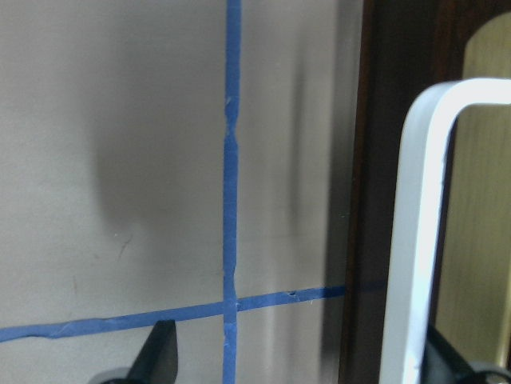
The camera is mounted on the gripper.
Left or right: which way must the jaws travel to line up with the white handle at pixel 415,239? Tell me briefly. Looks like right.
